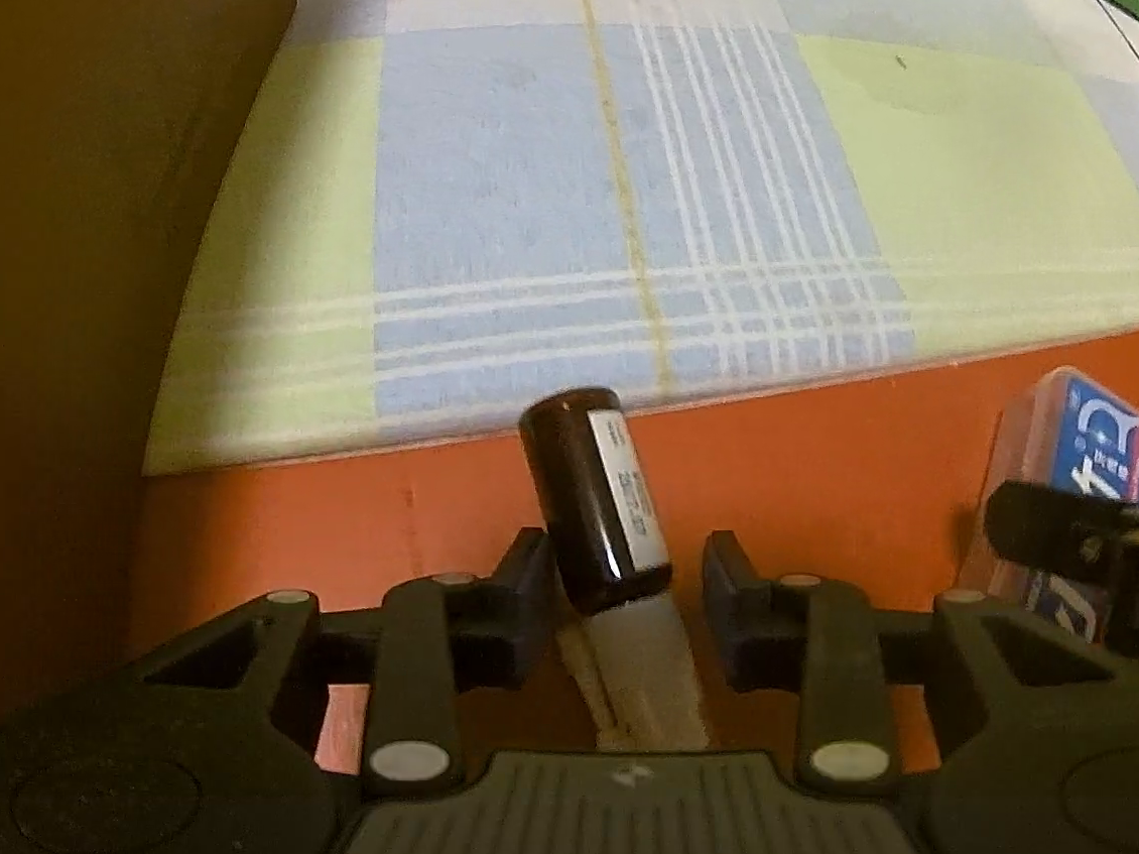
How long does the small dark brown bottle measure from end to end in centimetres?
about 4.5 centimetres
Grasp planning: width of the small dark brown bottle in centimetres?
about 2.2 centimetres
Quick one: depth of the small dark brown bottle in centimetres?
about 14.7 centimetres
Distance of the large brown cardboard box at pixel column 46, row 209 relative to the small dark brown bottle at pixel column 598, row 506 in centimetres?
about 12.1 centimetres
